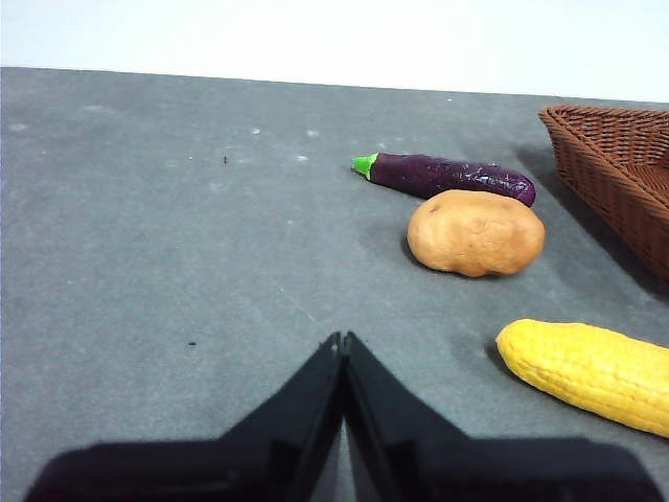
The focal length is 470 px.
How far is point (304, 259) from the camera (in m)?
0.345
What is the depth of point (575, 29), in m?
0.724
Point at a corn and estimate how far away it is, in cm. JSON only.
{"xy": [591, 372], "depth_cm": 23.7}
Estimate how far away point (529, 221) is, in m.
0.325
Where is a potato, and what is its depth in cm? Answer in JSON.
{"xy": [476, 233], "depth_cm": 31.8}
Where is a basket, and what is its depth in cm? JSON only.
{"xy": [619, 178], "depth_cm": 37.3}
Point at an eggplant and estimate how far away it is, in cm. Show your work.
Location: (444, 176)
Edges: (351, 167), (536, 191)
Size in the image = √((536 - 351)² + (191 - 167)²) = 187 px
Actual size ≈ 17.2 cm
Depth = focal length × actual size / size in the image = 470 × 17.2 / 187 = 43.2 cm
